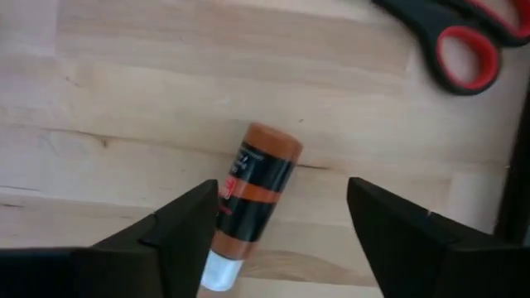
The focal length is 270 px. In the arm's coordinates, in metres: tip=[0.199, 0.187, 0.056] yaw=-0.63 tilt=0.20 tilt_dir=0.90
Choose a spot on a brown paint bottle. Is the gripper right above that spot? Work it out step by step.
Brown paint bottle: at (263, 165)
Where the gripper would land: (282, 167)
Offset right in the picture ≈ -0.010 m
Offset up in the picture ≈ 0.002 m
Picture right, in the arm's axes = (cos(yaw), sin(yaw)) = (cos(-0.63), sin(-0.63)) = (0.808, -0.589)
Picture up, in the arm's axes = (-sin(yaw), cos(yaw)) = (0.589, 0.808)
Move = offset right × picture right + offset up × picture up = -0.010 × (0.808, -0.589) + 0.002 × (0.589, 0.808) = (-0.007, 0.008) m
New position = tip + move = (0.199, 0.187) + (-0.007, 0.008) = (0.192, 0.195) m
Length of the move = √((-0.007)² + 0.008²) = 0.011 m
Lined up (within 0.02 m)? 0.011 < 0.02, so yes
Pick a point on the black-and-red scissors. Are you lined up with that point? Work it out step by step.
Black-and-red scissors: at (475, 26)
Where the gripper would land: (282, 167)
Offset right in the picture ≈ 0.117 m
Offset up in the picture ≈ 0.082 m
Picture right, in the arm's axes = (cos(yaw), sin(yaw)) = (cos(-0.63), sin(-0.63)) = (0.808, -0.589)
Picture up, in the arm's axes = (-sin(yaw), cos(yaw)) = (0.589, 0.808)
Move = offset right × picture right + offset up × picture up = 0.117 × (0.808, -0.589) + 0.082 × (0.589, 0.808) = (0.143, -0.003) m
New position = tip + move = (0.199, 0.187) + (0.143, -0.003) = (0.342, 0.184) m
Length of the move = √(0.143² + (-0.003)²) = 0.143 m
Lined up (within 0.02 m)? 0.143 ≥ 0.02, so no
